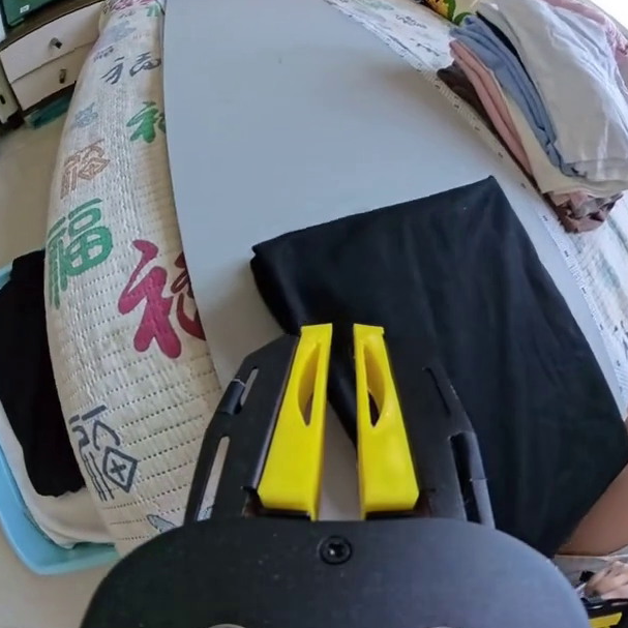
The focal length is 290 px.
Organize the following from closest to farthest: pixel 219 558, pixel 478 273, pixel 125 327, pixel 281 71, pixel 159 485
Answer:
pixel 219 558 → pixel 159 485 → pixel 125 327 → pixel 478 273 → pixel 281 71

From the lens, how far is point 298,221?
0.259 meters

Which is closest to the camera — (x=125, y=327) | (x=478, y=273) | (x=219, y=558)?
(x=219, y=558)

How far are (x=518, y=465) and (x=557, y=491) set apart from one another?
76mm

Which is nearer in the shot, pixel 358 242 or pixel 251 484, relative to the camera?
pixel 251 484

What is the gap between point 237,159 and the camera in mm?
274

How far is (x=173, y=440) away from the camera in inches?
7.43

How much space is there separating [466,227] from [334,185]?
0.145 meters

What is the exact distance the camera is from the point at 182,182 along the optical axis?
0.252 meters

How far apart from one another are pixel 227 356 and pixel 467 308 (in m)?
0.212

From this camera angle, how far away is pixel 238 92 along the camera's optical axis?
0.319m

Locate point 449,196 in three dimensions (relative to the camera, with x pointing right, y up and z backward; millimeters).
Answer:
(145, 130, -279)

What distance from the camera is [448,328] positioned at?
0.236 metres

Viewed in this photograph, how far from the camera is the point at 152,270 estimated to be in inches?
9.15

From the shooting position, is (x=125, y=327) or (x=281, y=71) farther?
(x=281, y=71)

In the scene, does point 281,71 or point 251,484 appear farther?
point 281,71

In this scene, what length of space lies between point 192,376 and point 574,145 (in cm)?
61.5

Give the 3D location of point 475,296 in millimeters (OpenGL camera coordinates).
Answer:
(154, 18, -251)

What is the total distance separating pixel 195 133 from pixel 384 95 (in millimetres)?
296

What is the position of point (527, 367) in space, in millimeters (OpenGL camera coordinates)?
(214, -54, -239)

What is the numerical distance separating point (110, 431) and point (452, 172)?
470mm

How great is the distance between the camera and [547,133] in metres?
0.337

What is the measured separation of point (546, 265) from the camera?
314 millimetres
